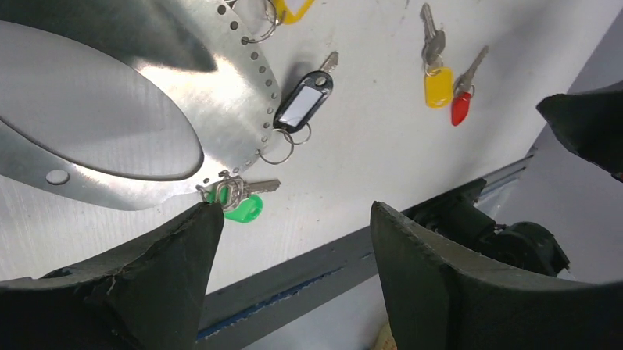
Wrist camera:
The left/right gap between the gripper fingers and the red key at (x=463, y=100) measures 15.4 cm to the right.
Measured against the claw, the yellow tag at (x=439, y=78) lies right.
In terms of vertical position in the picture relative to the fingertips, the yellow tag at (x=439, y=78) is further up.
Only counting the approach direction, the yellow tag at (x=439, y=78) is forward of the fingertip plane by 14.5 cm.
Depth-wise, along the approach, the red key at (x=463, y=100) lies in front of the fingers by 16.4 cm.
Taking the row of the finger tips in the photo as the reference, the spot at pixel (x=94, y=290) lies below it.
